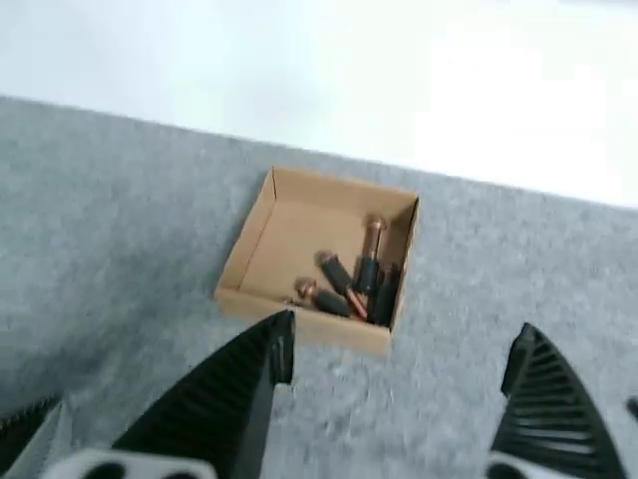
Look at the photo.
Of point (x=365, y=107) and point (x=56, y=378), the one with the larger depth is point (x=365, y=107).
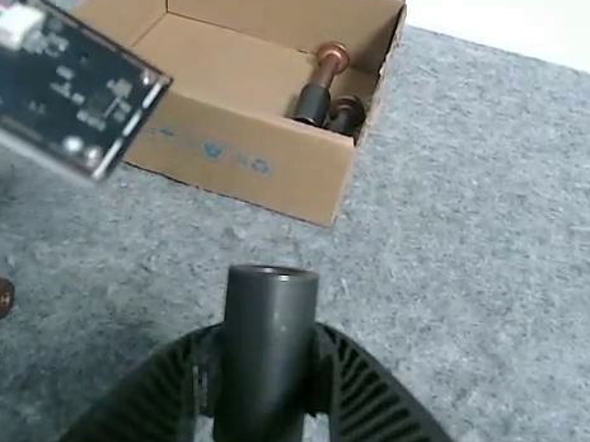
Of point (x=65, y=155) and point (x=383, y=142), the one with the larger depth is point (x=383, y=142).
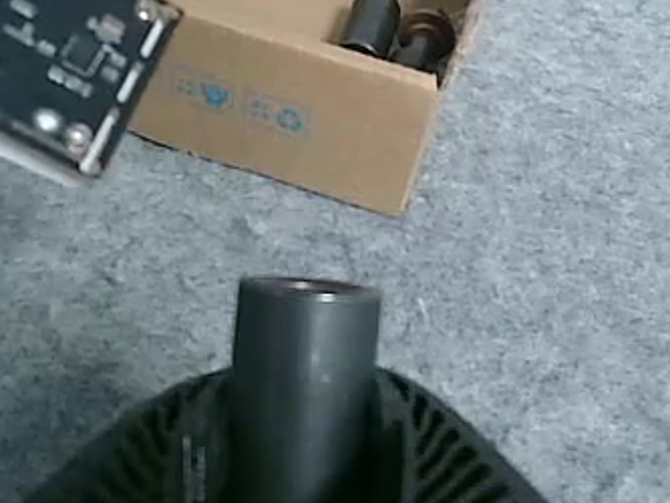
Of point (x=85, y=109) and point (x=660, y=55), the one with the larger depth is point (x=660, y=55).
